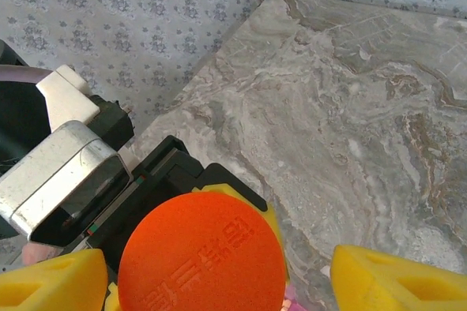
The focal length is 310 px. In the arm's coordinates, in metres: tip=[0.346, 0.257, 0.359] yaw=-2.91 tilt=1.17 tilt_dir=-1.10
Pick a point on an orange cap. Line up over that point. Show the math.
Orange cap: at (201, 263)
Going straight down, the gripper lands at: (218, 261)
Gap right in the picture ≈ -0.002 m
Gap up in the picture ≈ -0.001 m
Picture right, in the arm's axes = (cos(yaw), sin(yaw)) = (cos(-2.91), sin(-2.91)) = (-0.973, -0.230)
Picture up, in the arm's axes = (-sin(yaw), cos(yaw)) = (0.230, -0.973)
Move = gap right × picture right + gap up × picture up = -0.002 × (-0.973, -0.230) + (-0.001) × (0.230, -0.973) = (0.002, 0.001) m
New position = tip + move = (0.346, 0.257) + (0.002, 0.001) = (0.348, 0.258) m
Distance to move = √(0.002² + 0.001²) = 0.002 m
Lined up before moving (within 0.02 m)? 0.002 < 0.02, so yes
